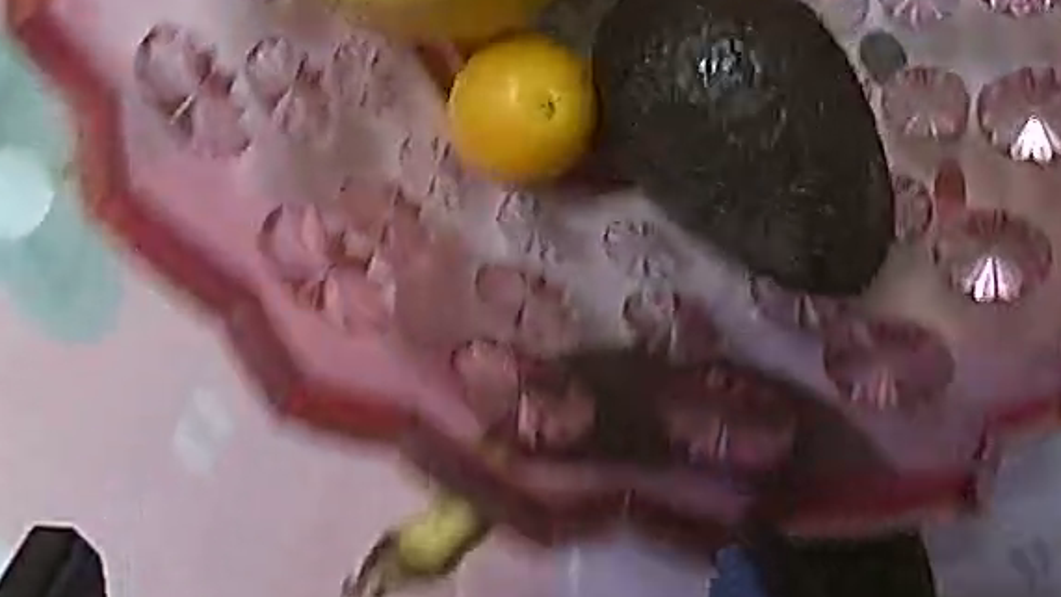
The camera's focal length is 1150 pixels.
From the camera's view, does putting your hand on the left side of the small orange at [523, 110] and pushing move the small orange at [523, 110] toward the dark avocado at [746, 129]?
yes
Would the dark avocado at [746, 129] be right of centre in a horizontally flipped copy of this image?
no
